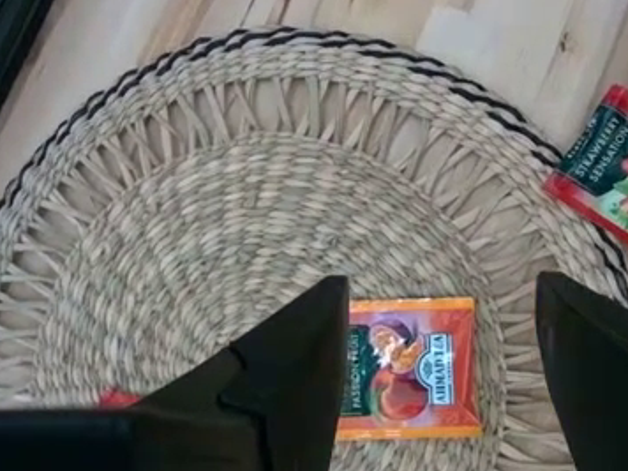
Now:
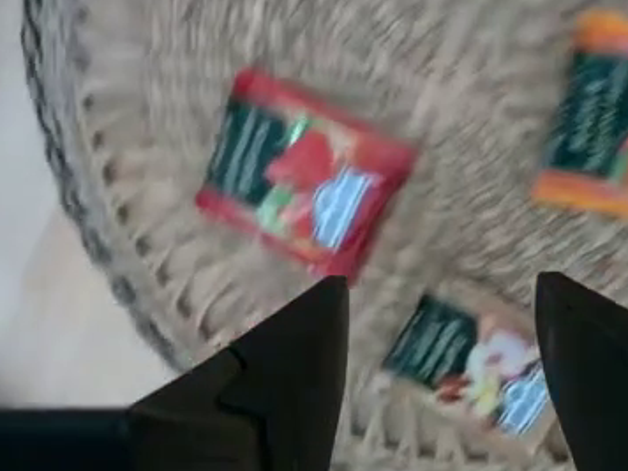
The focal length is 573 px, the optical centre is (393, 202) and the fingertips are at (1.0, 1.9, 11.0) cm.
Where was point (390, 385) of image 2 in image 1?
out of view
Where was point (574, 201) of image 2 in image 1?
[353, 436]
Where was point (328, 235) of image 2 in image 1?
out of view
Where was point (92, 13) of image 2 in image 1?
out of view
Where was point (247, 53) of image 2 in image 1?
[109, 379]
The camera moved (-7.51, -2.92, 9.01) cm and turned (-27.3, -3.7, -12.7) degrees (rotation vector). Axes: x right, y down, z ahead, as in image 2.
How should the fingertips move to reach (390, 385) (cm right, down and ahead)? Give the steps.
In image 1: out of view, so can't triangulate
Estimated depth ~ 24.8 cm
Right of the camera = (x - centre x) * depth / focal length = (390 - 393) * 24.8 / 573 = -0.1 cm
Down from the camera = (y - centre y) * depth / focal length = (385 - 202) * 24.8 / 573 = 7.9 cm
From the fingertips = (right, down, depth) - fingertips = (-0.1, 7.9, 24.8) - (1.0, 1.9, 11.0) = (-1.1, 6.0, 13.8) cm
Between the fingers? no
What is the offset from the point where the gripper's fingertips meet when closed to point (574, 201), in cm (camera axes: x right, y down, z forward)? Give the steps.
In image 1: (353, 436)
Lens distortion: small
Corrected for the turn = (353, 436) rotated by (27.3, 3.7, 12.7) degrees = (374, 143)
Shift in x = 374 - 574 = -200 px
Pixels from centre = 374 - 393 = -19 px
Depth = (focal length * move right - pixels from centre * move ahead) / shift = (573 * (-7.51) - (-19) * 9.01) / (-200) = (-4303.23 - (-171.19)) / (-200) = -4132.04 / (-200) = 20.7 cm
Right of the camera = (x - centre x) * depth / focal length = (574 - 393) * 20.7 / 573 = 6.5 cm
Down from the camera = (y - centre y) * depth / focal length = (201 - 202) * 20.7 / 573 = 0.0 cm
From the fingertips = (right, down, depth) - fingertips = (6.5, 0.0, 20.7) - (1.0, 1.9, 11.0) = (5.5, -1.9, 9.7) cm
Between the fingers? no
